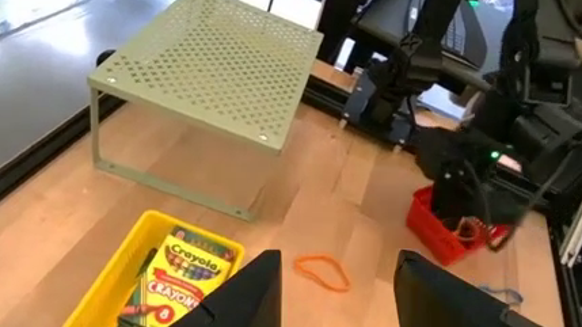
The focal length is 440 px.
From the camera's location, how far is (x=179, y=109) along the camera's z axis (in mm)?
438

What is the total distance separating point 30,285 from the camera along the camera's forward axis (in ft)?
1.330

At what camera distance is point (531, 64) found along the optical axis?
47.2 centimetres

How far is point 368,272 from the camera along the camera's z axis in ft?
1.781

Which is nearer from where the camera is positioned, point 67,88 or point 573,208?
point 573,208

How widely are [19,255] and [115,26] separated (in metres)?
2.088

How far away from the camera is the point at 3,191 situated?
452 mm

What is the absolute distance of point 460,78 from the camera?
0.872m

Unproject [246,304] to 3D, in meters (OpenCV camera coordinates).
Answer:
(-0.008, 0.024, 0.073)

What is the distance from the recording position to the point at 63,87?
1832mm

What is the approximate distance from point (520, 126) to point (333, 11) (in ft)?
2.144

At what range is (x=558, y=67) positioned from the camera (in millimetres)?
471

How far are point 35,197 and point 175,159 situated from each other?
170 millimetres

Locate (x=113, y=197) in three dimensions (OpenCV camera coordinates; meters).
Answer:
(-0.206, 0.040, 0.508)

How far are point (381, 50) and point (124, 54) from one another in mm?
642

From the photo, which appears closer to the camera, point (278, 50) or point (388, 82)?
point (278, 50)

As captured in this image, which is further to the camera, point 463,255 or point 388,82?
point 388,82

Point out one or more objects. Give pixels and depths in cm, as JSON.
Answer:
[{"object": "crayon box", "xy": [179, 282], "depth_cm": 40.1}]
